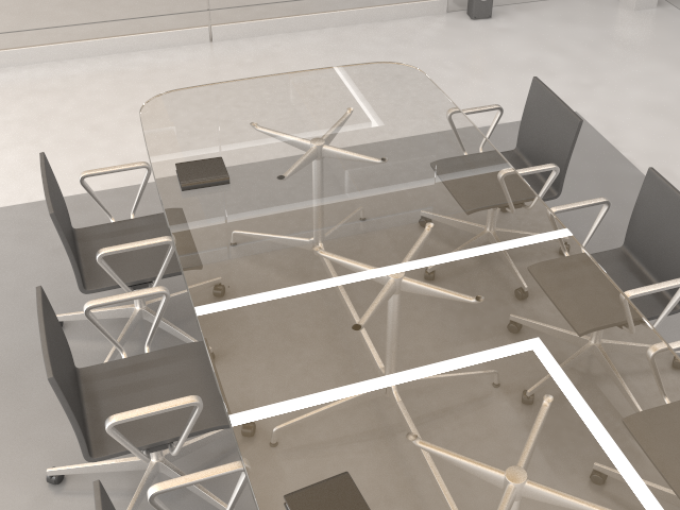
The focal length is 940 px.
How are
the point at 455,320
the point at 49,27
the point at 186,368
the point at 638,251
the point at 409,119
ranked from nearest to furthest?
the point at 455,320 < the point at 186,368 < the point at 638,251 < the point at 409,119 < the point at 49,27

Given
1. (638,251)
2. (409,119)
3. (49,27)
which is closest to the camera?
(638,251)

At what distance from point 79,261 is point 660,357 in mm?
2176

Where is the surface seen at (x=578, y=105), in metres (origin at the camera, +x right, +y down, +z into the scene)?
(1.45, -0.91, 5.62)

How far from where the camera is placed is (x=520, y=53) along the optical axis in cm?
618

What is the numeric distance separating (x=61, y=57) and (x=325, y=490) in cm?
437

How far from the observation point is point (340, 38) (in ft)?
20.8

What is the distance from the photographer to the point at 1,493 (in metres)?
3.40

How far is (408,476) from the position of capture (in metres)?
2.53

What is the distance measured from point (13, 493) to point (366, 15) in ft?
13.7

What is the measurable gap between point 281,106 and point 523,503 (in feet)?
7.28

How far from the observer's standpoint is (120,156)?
16.9 ft

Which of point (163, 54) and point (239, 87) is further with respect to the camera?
point (163, 54)

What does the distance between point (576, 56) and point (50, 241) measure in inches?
141

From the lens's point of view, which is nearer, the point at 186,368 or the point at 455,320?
the point at 455,320

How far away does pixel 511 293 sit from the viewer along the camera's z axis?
3.12 m

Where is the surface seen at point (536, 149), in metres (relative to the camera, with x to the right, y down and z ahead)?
(0.89, -0.48, 4.22)

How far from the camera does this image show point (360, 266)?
3233mm

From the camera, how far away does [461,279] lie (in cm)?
317

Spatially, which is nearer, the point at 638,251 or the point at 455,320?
the point at 455,320

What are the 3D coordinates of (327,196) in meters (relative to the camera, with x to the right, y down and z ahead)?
(-0.05, -0.22, 3.57)

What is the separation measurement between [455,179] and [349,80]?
92 centimetres

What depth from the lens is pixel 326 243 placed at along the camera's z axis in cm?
333
